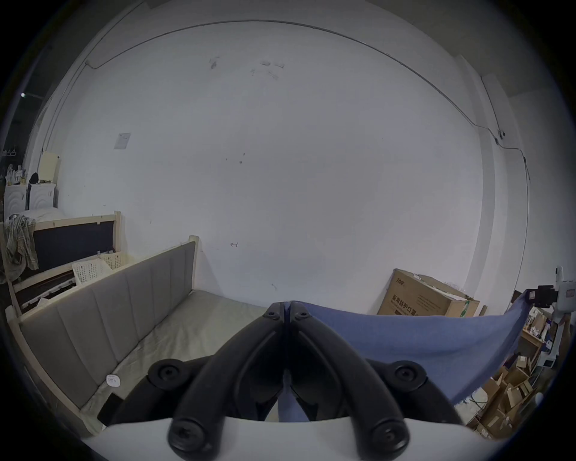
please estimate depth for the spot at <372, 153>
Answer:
42.9 inches
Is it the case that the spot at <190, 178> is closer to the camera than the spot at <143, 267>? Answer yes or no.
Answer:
No
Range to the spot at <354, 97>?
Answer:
40.4 inches
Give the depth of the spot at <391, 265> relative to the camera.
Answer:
47.4 inches
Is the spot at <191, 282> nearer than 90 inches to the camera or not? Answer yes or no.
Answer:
Yes
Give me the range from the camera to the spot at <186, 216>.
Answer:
41.9 inches
